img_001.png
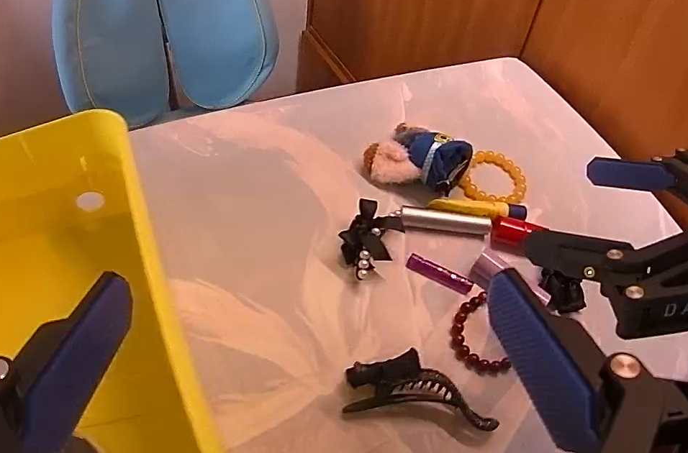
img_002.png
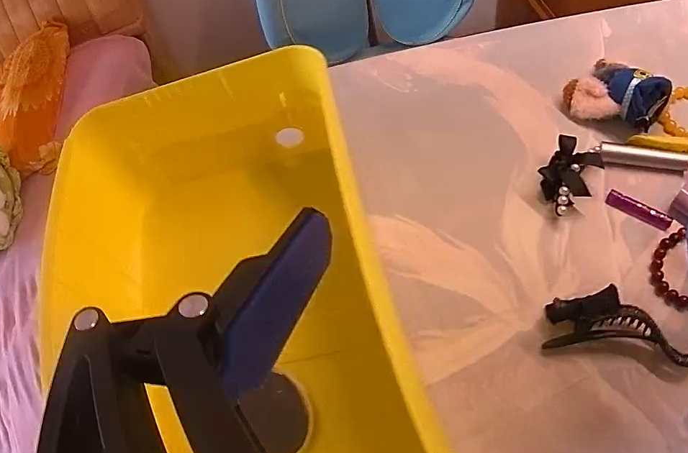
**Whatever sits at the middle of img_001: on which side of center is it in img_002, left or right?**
right

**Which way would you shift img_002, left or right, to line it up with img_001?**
left

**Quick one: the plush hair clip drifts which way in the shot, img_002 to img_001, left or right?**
left

